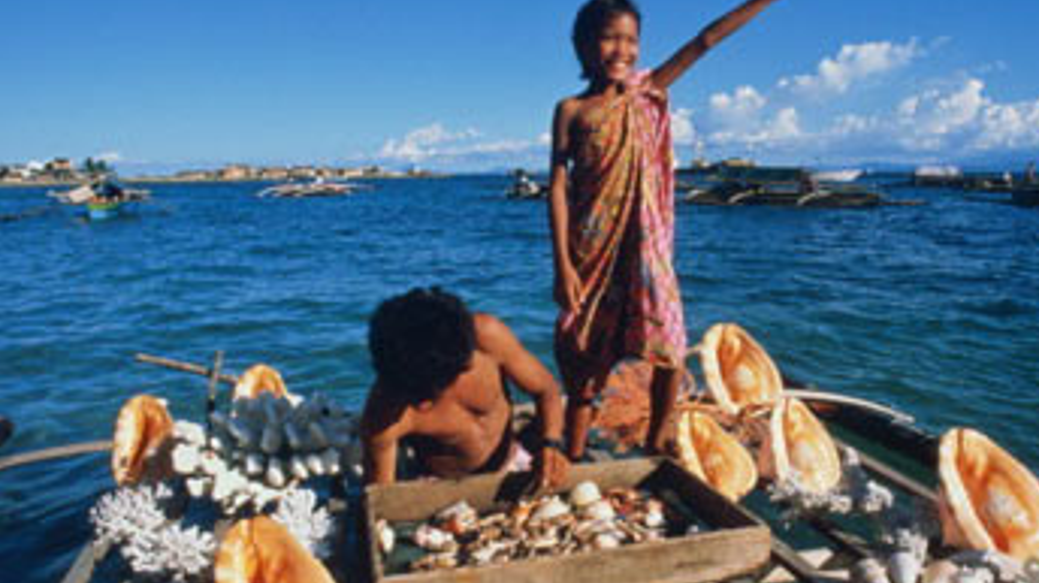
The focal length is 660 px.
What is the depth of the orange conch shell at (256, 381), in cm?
446.5
